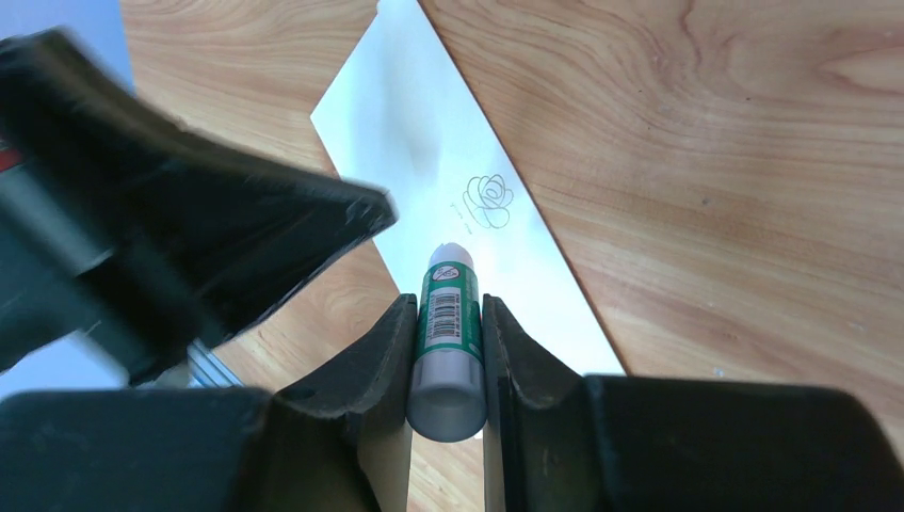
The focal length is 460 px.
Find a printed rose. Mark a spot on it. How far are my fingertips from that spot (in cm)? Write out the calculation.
Where the fingertips would meet: at (429, 309), depth ≈ 14.9 cm
Printed rose: at (487, 197), depth ≈ 21.7 cm
Forward = object depth - fingertip depth = 21.7 - 14.9 = 6.8 cm
Right of the fingertips ≈ 2.5 cm
Down from the fingertips ≈ -4.4 cm
Distance = √(forward² + right² + down²) = √(6.8² + 2.5² + (-4.4)²) = 8.5 cm
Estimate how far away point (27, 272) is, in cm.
11.2
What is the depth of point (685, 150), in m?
0.157
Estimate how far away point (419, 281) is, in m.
0.264
